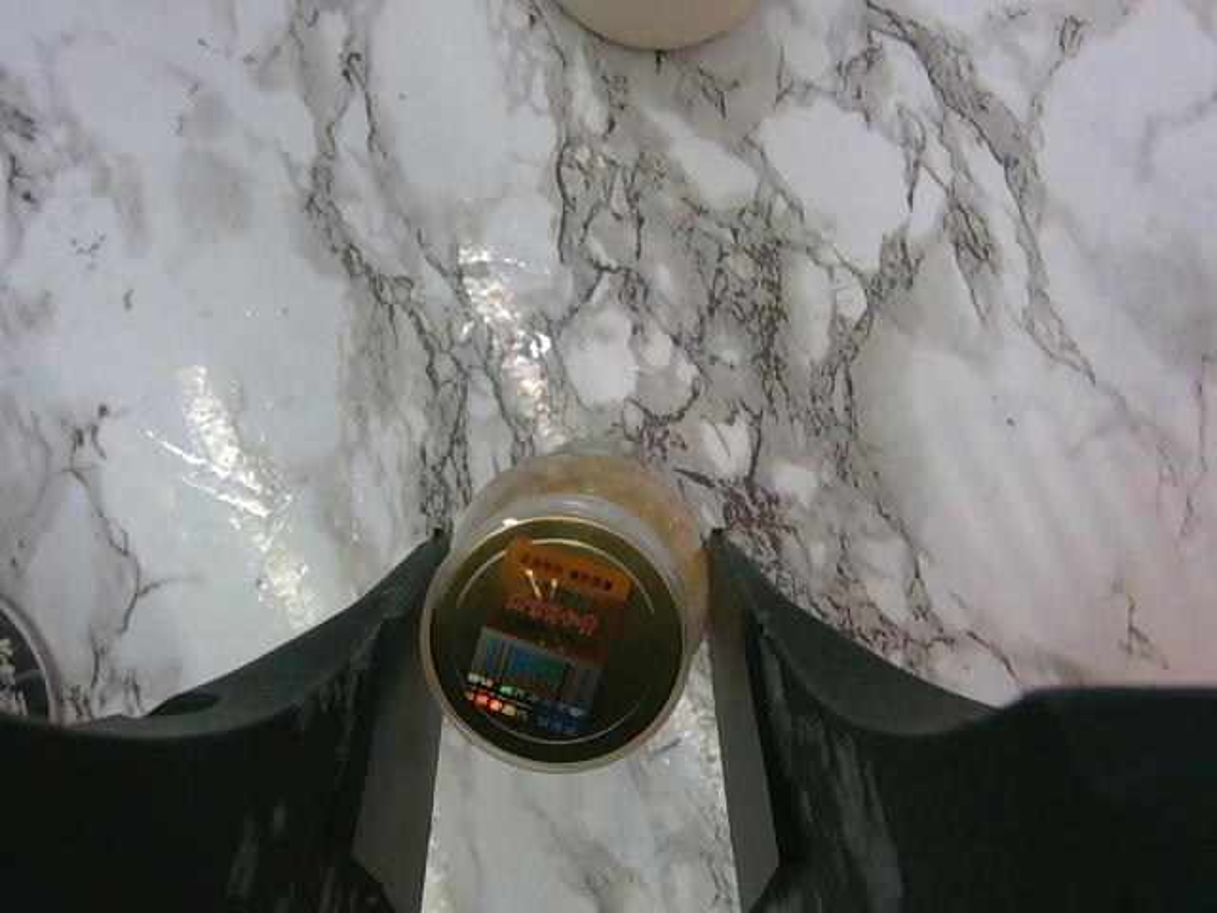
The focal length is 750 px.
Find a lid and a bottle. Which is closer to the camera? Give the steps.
Lid: pixel (552, 622), depth ≈ 11.4 cm
Bottle: pixel (660, 37), depth ≈ 22.1 cm
Depths: 11.4 < 22.1
Answer: lid
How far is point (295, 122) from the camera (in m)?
0.22
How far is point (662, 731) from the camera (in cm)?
22.2
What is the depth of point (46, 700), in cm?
20.7
